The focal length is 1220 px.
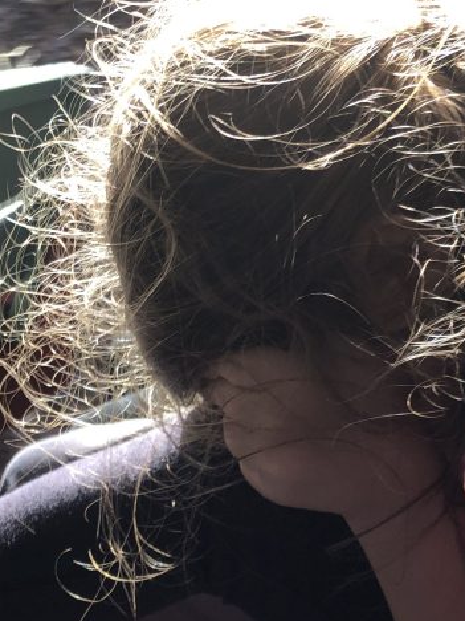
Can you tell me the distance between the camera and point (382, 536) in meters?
0.82

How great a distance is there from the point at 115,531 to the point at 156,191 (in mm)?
352

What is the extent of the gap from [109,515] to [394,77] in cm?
45

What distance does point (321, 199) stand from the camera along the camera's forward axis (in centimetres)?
77

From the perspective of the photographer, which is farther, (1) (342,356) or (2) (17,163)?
(2) (17,163)

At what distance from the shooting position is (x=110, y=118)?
88 centimetres

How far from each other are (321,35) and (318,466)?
0.92ft

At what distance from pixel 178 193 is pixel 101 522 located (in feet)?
1.17

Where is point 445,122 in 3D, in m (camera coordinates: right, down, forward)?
(0.13, -0.12, 0.77)

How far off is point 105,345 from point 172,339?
17 cm

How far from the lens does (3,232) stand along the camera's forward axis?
2.05 m

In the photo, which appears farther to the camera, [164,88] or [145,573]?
[145,573]

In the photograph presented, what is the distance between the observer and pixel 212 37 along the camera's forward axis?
2.65ft

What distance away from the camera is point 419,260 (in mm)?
768

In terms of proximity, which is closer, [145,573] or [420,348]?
[420,348]

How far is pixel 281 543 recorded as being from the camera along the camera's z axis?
0.99 m

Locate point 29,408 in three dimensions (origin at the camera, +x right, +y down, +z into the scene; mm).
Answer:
(-342, 164, 2044)

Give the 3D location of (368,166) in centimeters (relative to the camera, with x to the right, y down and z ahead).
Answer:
(9, -9, 77)

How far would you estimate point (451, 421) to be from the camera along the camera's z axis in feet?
2.69

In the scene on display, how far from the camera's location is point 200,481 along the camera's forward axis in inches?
40.5

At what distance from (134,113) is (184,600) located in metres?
0.50

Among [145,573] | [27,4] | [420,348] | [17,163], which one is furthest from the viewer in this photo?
[27,4]

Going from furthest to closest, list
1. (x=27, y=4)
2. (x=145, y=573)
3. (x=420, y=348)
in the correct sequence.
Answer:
(x=27, y=4)
(x=145, y=573)
(x=420, y=348)
